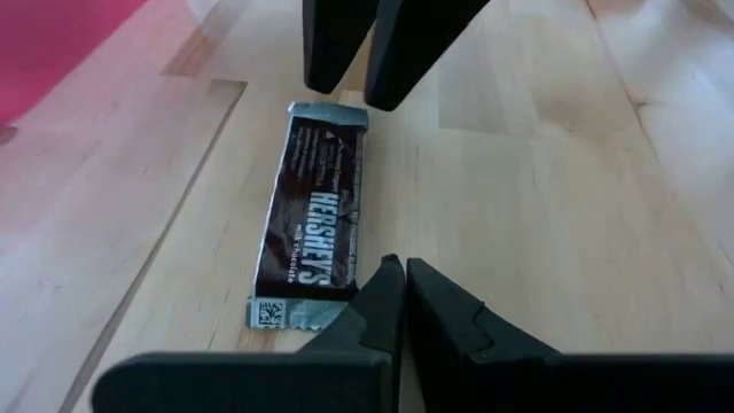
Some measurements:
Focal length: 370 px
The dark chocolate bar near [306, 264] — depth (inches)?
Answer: That's 4.1 inches.
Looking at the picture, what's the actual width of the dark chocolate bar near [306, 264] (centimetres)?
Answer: Approximately 2.7 centimetres.
